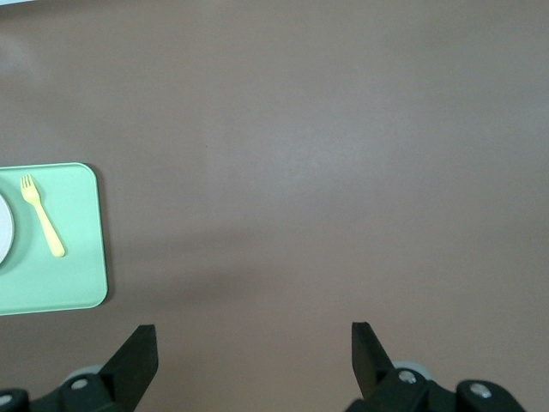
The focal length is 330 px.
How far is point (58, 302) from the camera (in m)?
0.61
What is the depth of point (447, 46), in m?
0.61
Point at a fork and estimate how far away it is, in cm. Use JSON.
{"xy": [43, 215], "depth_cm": 59.4}
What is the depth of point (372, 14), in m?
0.60
